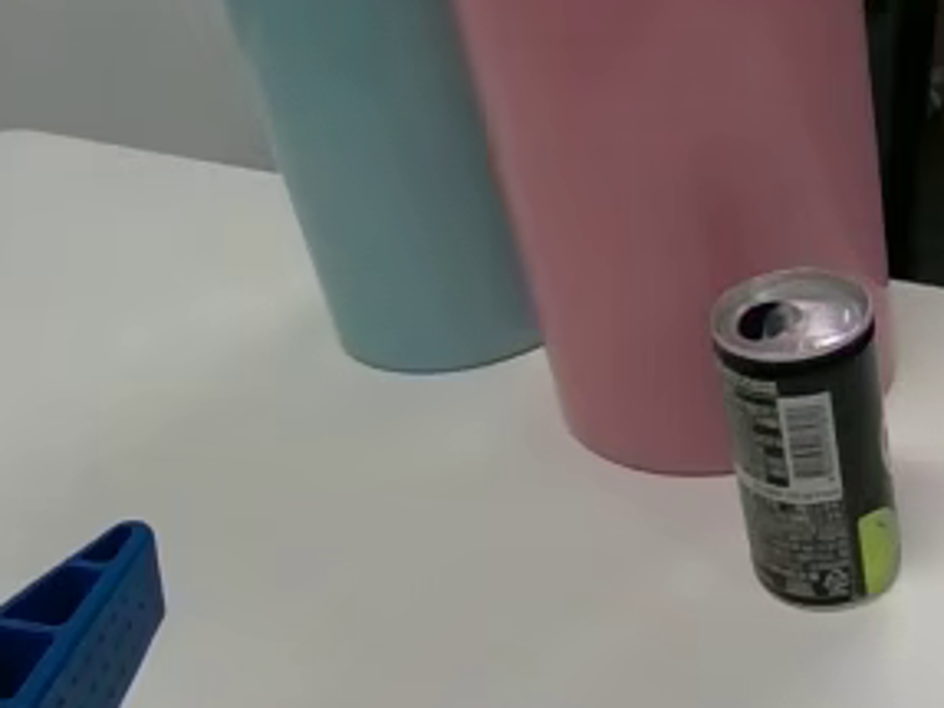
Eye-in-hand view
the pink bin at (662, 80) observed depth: 17.2 inches
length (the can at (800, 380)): 4.4 inches
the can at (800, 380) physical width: 1.9 inches
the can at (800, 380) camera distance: 15.5 inches
